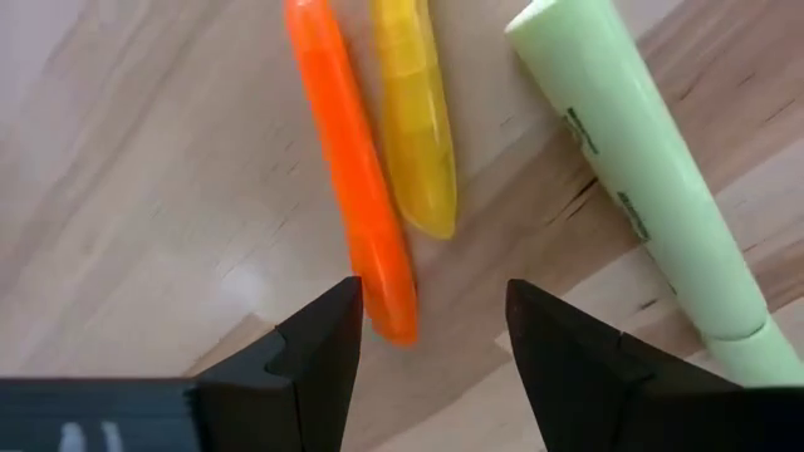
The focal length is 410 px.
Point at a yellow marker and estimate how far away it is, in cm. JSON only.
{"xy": [417, 139], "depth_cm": 9.2}
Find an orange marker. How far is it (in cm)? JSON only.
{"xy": [381, 264], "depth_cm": 10.3}
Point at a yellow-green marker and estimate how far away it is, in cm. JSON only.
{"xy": [568, 33], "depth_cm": 7.6}
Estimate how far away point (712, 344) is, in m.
0.11
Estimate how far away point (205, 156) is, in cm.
10.2
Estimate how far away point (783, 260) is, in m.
0.11
